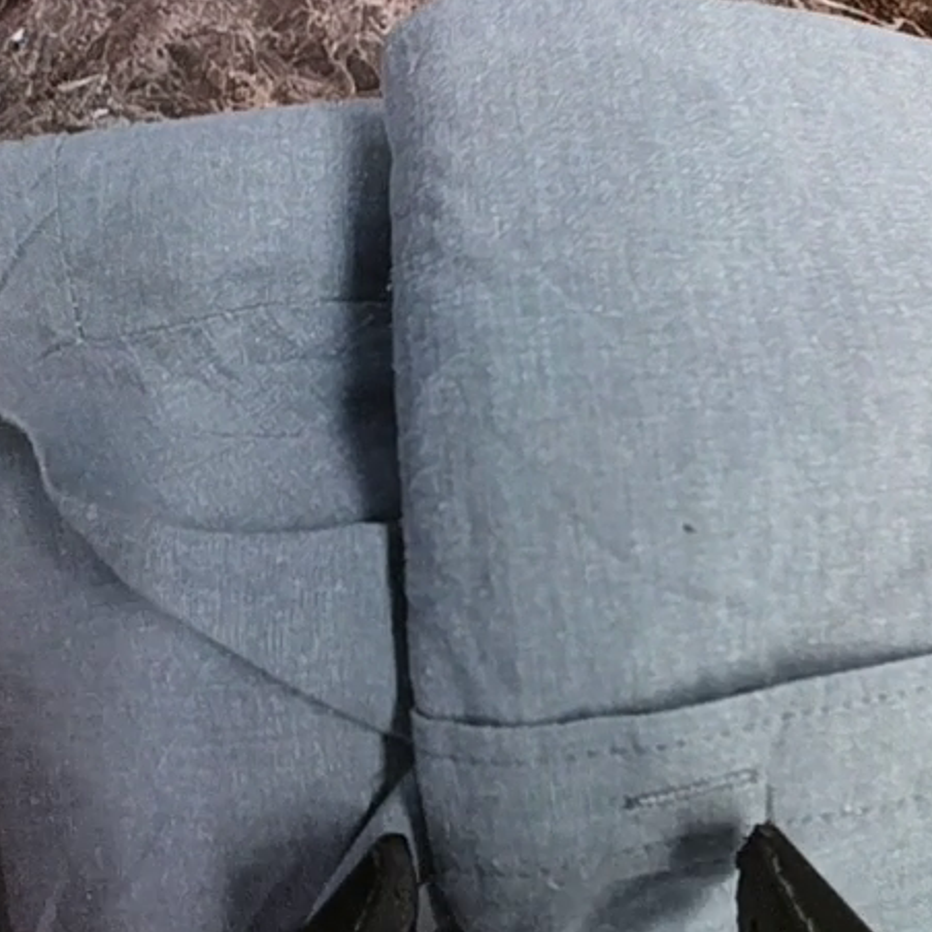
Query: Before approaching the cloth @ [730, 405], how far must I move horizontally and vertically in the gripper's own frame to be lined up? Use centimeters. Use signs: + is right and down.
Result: 2.2, -5.6
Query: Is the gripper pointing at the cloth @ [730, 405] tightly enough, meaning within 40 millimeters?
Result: No.
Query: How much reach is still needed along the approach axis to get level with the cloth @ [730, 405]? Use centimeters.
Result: 3.7
